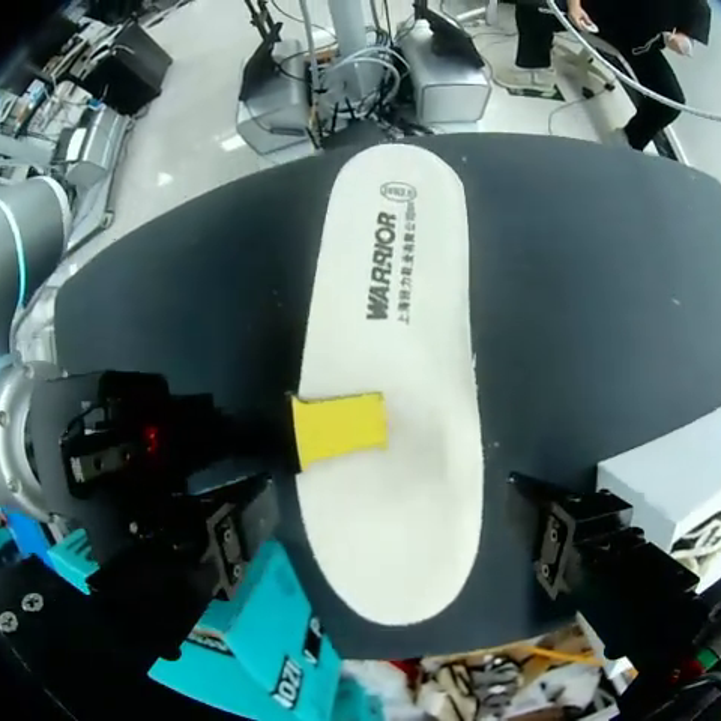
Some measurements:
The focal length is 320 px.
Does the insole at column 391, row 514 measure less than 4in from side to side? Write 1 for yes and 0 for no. 1
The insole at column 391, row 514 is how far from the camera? The estimated depth of the insole at column 391, row 514 from the camera is 5.1in.
